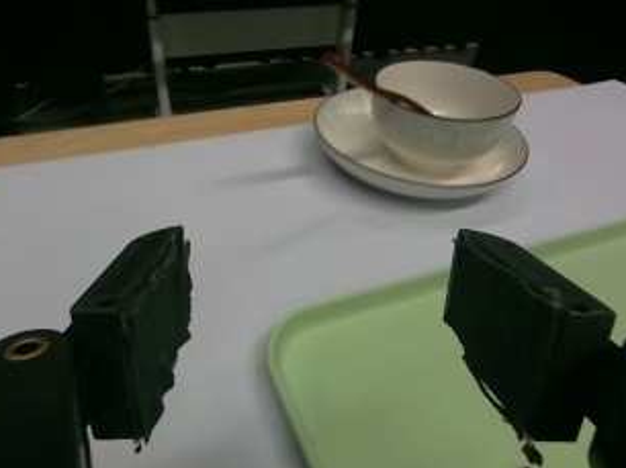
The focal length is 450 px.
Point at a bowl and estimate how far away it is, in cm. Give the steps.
Position in the image: (436, 139)
Endpoints: (373, 105), (510, 129)
Size in the image = √((510 − 373)² + (129 − 105)²) = 139 px
Actual size ≈ 10.3 cm
Depth = focal length × actual size ÷ size in the image = 450 × 10.3 ÷ 139 = 33.3 cm
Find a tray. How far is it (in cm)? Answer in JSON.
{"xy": [399, 428], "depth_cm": 21.2}
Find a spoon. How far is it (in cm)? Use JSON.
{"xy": [393, 97], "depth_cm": 32.8}
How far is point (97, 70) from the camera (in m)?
1.563
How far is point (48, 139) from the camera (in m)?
0.449
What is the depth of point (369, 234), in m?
0.326
